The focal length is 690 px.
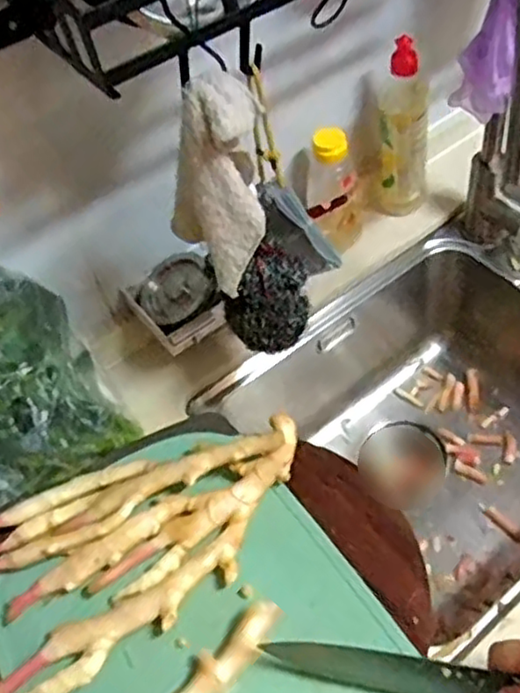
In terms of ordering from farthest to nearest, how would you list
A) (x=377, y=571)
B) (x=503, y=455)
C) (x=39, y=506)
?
(x=503, y=455) > (x=39, y=506) > (x=377, y=571)

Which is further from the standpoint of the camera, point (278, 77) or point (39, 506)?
point (278, 77)

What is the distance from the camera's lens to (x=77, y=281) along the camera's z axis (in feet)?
2.506

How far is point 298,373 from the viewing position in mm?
973

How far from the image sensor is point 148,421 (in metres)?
0.747

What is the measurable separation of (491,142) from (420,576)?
0.494 meters

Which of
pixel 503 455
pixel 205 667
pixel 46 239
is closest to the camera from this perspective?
pixel 205 667

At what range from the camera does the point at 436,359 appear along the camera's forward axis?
986 millimetres

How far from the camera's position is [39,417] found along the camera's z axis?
0.622 meters

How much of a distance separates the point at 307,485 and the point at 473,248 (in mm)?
416

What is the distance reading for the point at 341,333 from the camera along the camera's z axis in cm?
86.1

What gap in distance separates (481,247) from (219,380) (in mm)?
386

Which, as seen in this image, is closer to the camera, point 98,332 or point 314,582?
point 314,582

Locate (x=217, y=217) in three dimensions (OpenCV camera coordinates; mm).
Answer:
(-32, -99, 547)

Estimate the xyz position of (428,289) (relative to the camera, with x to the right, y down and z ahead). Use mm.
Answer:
(235, -80, 952)

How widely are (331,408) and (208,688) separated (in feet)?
1.696

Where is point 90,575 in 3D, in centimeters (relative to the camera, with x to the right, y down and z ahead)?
(-14.0, 19.2, 59.1)

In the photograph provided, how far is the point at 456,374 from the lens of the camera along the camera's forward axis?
3.192 feet

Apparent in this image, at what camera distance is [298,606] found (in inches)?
21.98

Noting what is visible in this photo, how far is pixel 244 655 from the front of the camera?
1.709 ft

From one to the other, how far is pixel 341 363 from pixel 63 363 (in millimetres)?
445

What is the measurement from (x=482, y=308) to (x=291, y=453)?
1.452 ft
